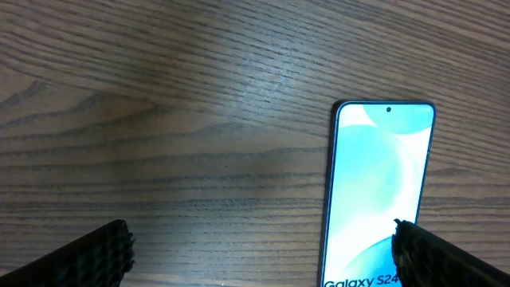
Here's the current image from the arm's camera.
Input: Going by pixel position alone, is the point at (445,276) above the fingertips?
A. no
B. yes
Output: A.
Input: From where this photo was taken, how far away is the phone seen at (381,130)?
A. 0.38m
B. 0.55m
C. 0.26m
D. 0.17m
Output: D.
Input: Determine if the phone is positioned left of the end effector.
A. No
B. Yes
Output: A.
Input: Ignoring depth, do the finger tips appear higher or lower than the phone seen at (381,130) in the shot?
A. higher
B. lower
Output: B.
